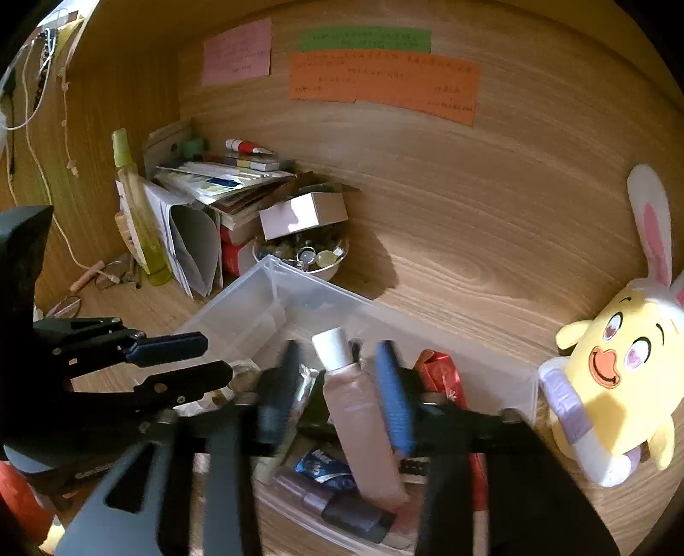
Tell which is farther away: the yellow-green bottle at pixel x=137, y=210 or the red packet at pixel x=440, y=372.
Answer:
the yellow-green bottle
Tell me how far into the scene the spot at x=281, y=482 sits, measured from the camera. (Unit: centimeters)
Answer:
about 14.8 cm
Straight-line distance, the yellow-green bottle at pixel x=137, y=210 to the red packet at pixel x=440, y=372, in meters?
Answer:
about 0.364 m
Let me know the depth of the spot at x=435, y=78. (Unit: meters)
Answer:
about 0.175 m
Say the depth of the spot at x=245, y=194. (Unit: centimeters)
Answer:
about 25.7 cm
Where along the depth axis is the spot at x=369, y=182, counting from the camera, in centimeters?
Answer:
about 27.6 cm
